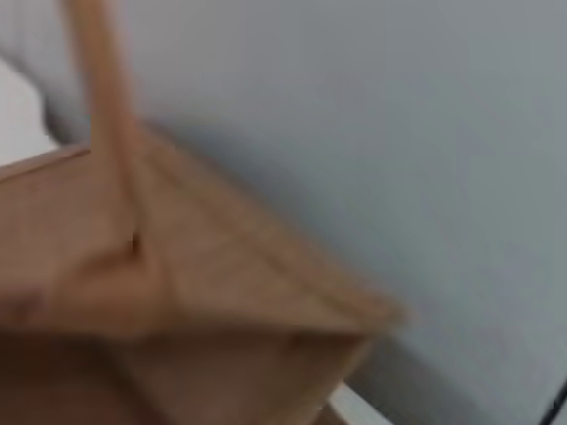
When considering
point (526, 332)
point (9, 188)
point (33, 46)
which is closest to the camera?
point (526, 332)

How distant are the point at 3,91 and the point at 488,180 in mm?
327

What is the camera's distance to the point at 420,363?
37.4cm

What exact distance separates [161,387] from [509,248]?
0.522 feet

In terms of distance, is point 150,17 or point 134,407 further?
point 150,17

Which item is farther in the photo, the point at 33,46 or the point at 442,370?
the point at 33,46

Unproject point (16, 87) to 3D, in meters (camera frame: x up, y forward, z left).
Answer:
(0.078, 0.509, 0.167)

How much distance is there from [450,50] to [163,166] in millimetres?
167

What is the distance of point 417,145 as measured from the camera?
327mm

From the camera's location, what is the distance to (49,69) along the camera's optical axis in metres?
0.50

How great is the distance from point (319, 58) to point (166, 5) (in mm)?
104

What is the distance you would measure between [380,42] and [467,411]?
0.17 metres

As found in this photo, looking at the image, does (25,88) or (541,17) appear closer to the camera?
(541,17)

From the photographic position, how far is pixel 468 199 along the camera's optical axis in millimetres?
317

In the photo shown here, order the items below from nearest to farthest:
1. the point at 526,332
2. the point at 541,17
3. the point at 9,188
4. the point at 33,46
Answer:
1. the point at 541,17
2. the point at 526,332
3. the point at 9,188
4. the point at 33,46

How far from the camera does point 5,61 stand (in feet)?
1.75

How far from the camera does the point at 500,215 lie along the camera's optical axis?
30.8 centimetres

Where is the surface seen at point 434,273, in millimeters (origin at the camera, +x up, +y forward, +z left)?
(-26, 346, -66)

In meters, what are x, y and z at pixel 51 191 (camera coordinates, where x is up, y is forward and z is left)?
(0.010, 0.398, 0.114)

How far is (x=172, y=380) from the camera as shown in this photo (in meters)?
0.35

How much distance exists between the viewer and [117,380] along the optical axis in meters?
0.35

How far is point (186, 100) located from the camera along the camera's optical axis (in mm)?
430

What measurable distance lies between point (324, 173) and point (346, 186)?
0.047 ft
